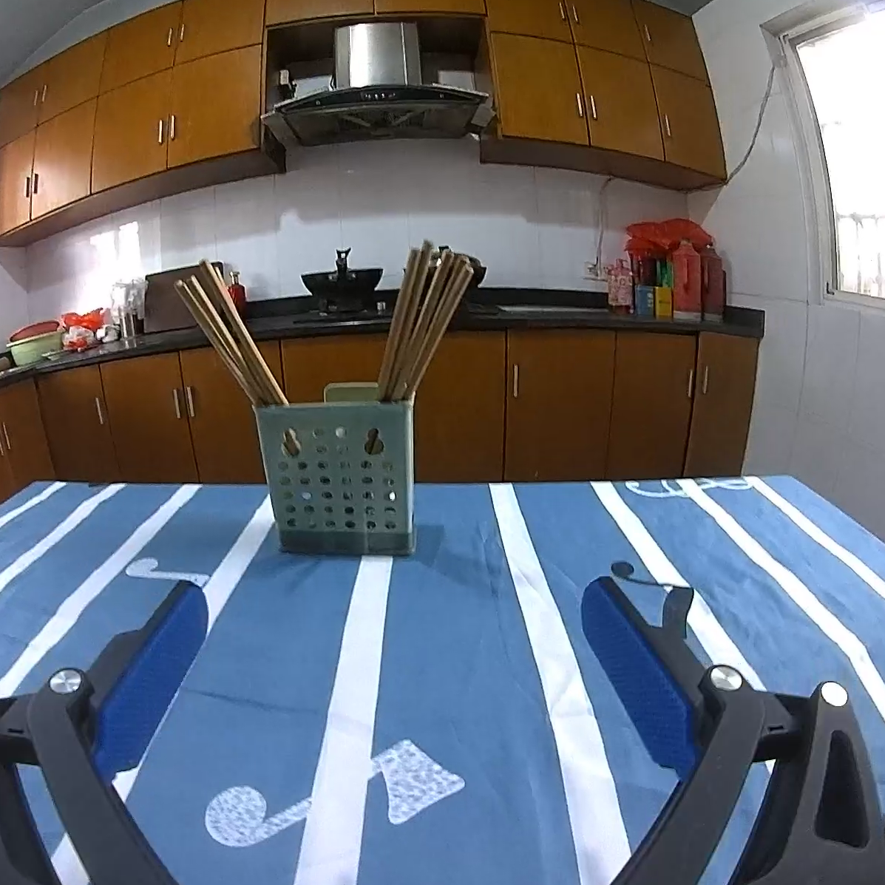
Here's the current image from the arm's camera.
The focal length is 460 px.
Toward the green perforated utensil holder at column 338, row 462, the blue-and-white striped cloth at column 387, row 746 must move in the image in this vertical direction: up.
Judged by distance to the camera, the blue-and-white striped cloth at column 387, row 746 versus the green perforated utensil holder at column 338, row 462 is closer.
